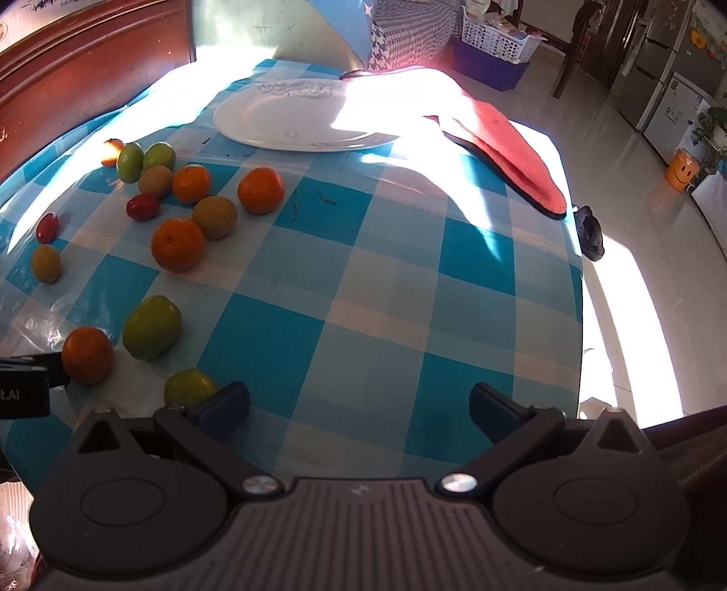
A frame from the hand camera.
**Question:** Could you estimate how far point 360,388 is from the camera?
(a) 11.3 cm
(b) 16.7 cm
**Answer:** b

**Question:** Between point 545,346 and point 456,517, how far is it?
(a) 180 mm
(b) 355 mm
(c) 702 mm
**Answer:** a

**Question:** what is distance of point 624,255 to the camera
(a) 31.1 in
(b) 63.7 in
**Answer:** a

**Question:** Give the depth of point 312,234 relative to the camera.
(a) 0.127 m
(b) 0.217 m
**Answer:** b

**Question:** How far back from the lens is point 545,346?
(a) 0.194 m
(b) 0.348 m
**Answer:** a

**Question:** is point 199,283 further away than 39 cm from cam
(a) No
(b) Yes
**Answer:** a

